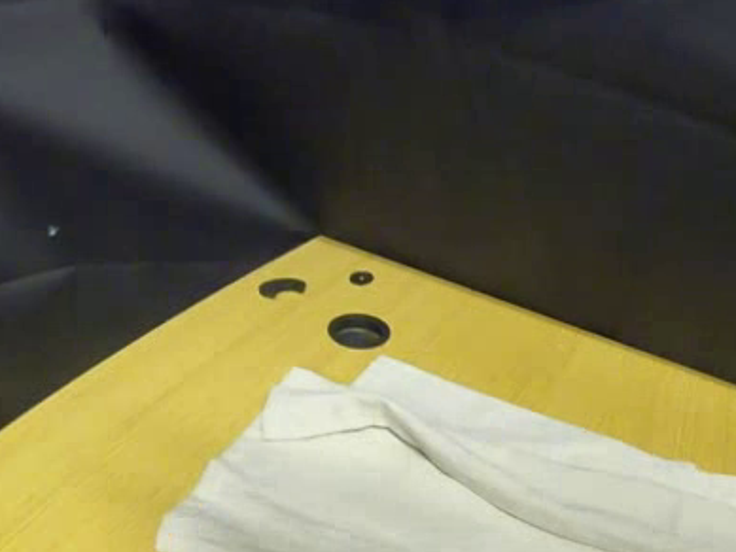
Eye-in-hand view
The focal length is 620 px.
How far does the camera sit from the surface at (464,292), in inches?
23.4 in.
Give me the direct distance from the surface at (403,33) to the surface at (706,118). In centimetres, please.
23.7 cm.
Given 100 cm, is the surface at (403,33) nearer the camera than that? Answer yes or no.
Yes.
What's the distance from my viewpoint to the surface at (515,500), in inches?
13.4 in.
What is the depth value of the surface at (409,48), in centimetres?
44.5 cm.
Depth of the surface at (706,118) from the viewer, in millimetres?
352 mm.
